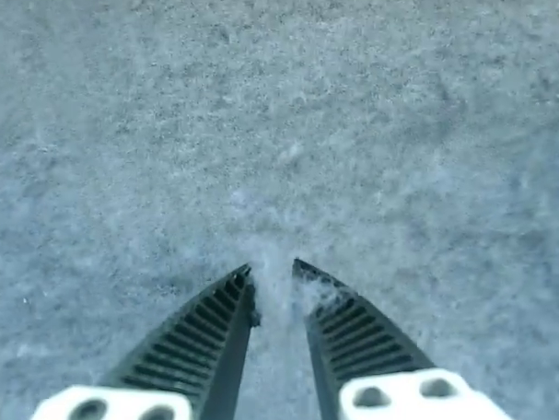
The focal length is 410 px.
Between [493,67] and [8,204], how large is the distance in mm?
231

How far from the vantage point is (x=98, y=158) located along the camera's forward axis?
192mm

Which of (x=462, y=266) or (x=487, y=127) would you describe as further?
(x=487, y=127)

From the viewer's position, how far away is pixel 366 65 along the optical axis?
7.94 inches

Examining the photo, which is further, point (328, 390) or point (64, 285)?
point (64, 285)

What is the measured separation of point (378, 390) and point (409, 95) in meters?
0.151

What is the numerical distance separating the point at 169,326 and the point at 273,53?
0.153 m

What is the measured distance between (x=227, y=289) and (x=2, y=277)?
0.372ft

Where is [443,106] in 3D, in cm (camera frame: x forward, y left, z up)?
(19.0, -7.5, 4.8)

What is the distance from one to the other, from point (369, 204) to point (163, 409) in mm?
122

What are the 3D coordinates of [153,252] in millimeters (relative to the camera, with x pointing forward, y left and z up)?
(173, 52, -18)

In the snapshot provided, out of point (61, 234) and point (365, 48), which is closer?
point (61, 234)

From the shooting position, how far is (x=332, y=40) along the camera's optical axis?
0.209 m

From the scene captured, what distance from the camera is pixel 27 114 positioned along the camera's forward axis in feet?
0.672

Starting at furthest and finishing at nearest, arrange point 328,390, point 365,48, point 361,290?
point 365,48, point 361,290, point 328,390

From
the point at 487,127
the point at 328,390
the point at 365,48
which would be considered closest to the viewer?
the point at 328,390

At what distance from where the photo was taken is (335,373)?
0.286ft

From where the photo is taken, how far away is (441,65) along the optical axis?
198 millimetres

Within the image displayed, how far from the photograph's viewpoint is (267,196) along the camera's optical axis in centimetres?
17.9

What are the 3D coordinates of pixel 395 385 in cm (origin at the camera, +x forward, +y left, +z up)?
(7.7, -2.1, -3.2)

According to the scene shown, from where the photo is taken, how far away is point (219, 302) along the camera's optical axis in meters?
0.111

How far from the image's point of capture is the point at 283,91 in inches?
7.85

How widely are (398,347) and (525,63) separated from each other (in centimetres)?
17.1
